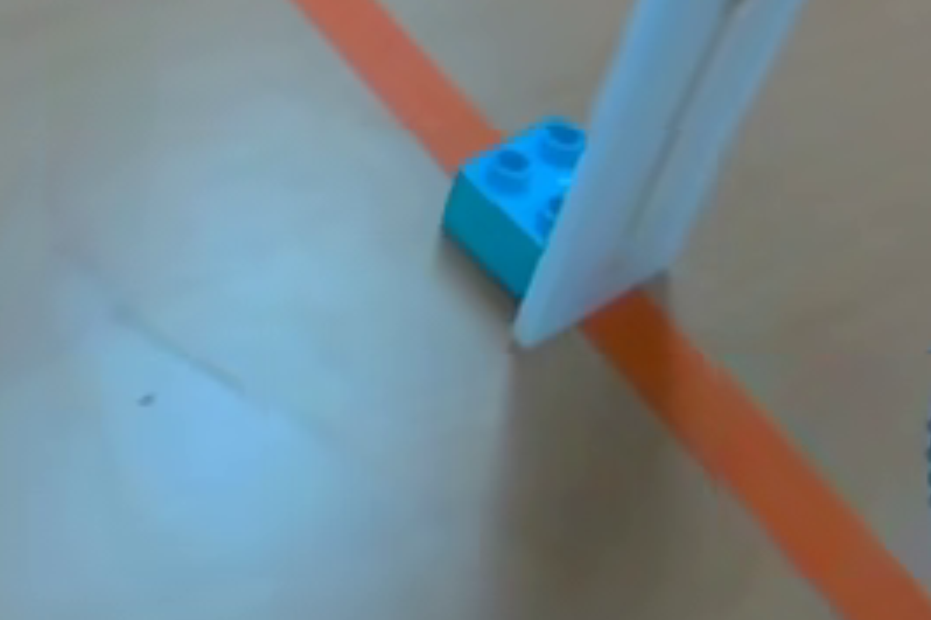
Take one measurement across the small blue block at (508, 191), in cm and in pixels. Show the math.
Real size: about 3.5 cm
Edge pixels: (479, 266), (537, 122)
Size in pixels = sqrt((537 - 479)^2 + (266 - 122)^2) = 155 px
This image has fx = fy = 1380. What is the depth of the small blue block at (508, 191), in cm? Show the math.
Distance from the camera = focal length * real size / size in pixels = 1380 * 3.5 / 155 = 31.2 cm
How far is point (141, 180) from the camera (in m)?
0.30
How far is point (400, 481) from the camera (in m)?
0.27
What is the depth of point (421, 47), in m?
0.34
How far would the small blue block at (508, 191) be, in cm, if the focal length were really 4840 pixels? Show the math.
Distance from the camera = focal length * real size / size in pixels = 4840 * 3.5 / 155 = 109.3 cm
